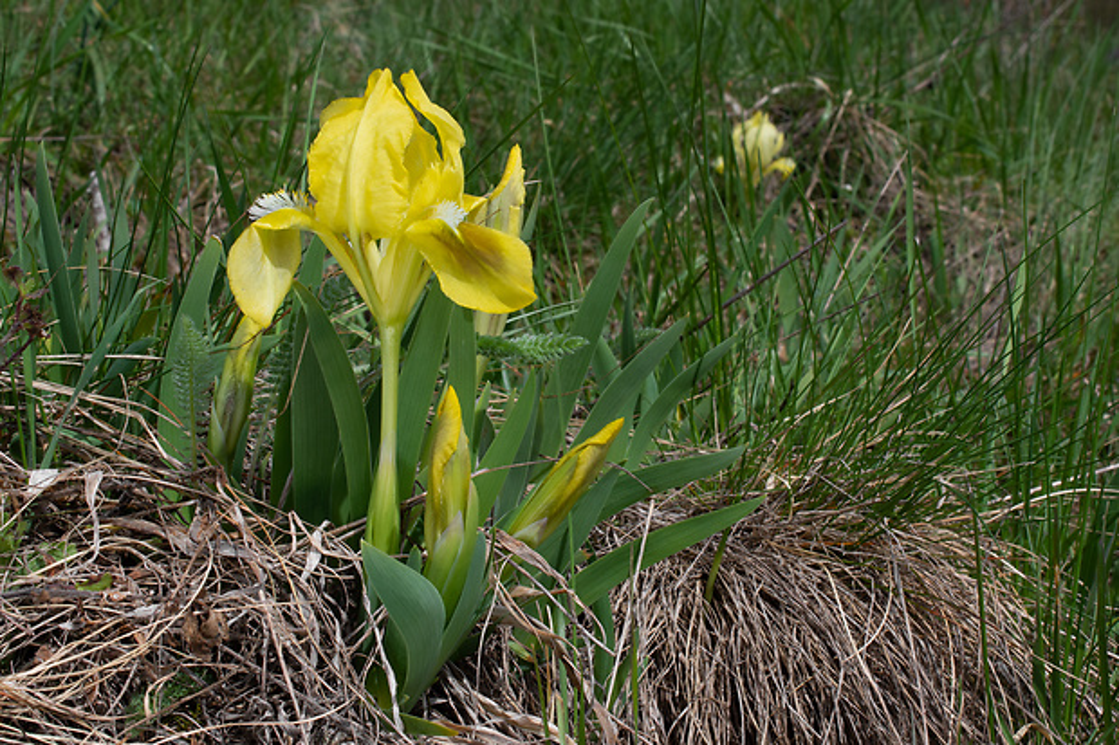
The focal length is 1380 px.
distance from the thin green stem at (388,450) to the pale green sheath at bud base at (450,504) (mm): 24
the pale green sheath at bud base at (450,504) depth value (mm): 388
camera-to-iris plant at (387,237) distance (mm): 380
depth reading for the thin green stem at (388,450) (mm): 395
lens-to-pixel (656,632) distance (mm): 469
pixel (268,258)-pixel (854,432) closer to camera: pixel (268,258)
point-to-point distance the iris plant at (387,237)–the iris standard petal at (363,161) (mm): 22
the iris standard petal at (363,161) distance from viewpoint (mm): 373
